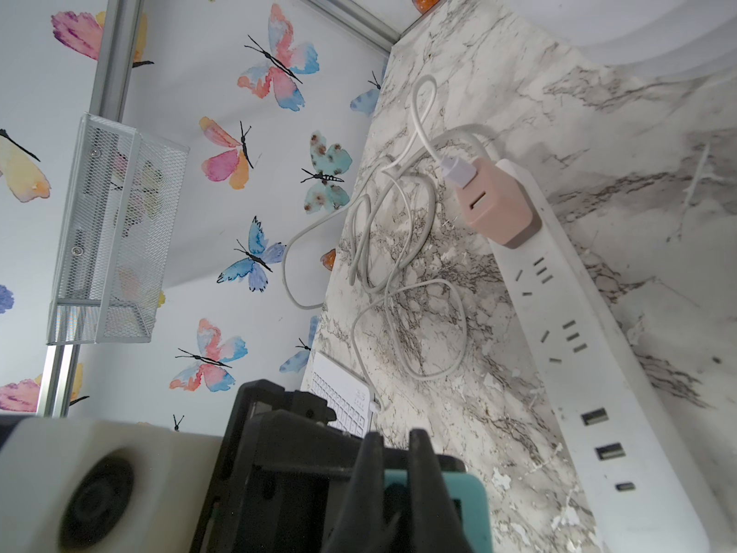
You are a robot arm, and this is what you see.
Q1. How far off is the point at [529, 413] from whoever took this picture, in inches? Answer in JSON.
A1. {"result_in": 7.9}

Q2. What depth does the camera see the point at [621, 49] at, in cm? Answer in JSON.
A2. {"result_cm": 13.2}

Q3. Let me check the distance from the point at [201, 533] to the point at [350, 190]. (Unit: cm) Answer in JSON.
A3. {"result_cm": 62.0}

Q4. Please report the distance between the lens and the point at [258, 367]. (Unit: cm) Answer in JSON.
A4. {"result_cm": 70.1}

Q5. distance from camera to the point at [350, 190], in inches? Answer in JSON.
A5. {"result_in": 26.7}

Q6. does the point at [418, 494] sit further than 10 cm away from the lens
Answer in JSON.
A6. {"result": false}

